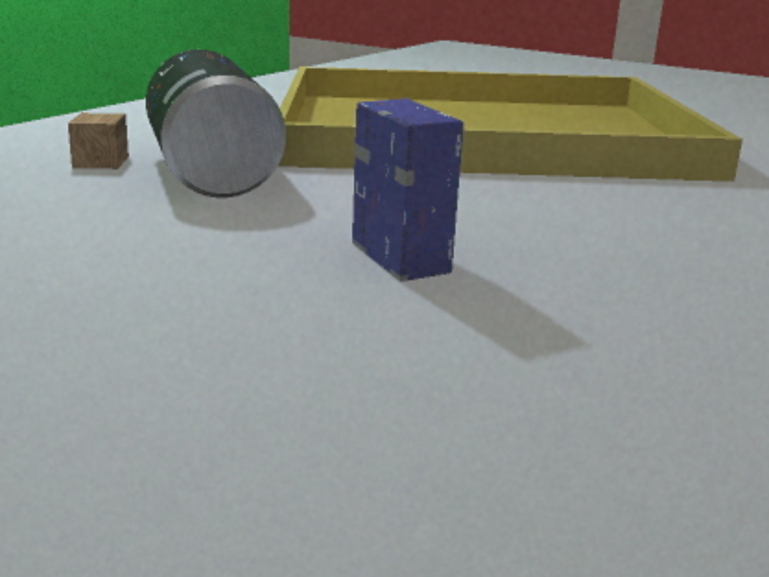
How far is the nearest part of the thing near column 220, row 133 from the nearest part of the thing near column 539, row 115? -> 0.6 cm.
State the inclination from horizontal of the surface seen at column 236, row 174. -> 90°.
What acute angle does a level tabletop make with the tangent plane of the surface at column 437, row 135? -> 90°.
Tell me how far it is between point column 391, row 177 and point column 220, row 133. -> 13.9 cm.
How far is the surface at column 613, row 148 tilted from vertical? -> 0°.
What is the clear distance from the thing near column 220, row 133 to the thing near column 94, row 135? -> 1.4 cm.
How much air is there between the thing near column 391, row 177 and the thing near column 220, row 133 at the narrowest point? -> 8.8 cm.
